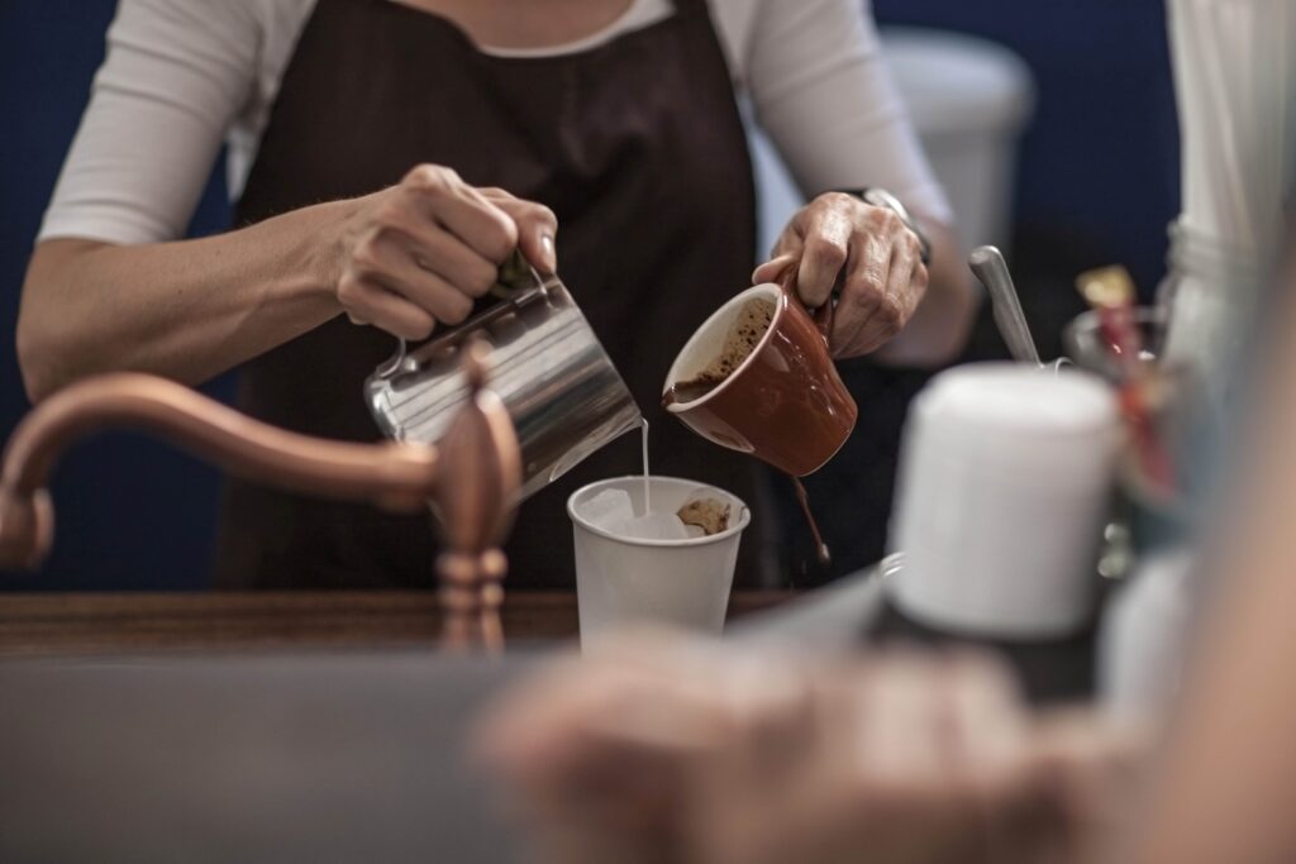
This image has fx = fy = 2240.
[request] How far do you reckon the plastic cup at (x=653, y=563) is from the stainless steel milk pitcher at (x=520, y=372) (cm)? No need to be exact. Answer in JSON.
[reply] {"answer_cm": 11}
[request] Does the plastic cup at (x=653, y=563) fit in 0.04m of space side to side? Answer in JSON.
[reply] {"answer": false}
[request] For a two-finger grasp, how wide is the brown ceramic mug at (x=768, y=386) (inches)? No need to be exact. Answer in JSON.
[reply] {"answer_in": 3}
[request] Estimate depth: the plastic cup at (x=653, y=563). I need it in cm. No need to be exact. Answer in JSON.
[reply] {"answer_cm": 98}
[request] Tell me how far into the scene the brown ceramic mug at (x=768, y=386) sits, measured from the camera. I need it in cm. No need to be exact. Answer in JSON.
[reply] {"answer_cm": 105}
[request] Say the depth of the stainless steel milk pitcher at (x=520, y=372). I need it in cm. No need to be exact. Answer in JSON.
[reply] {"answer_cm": 102}
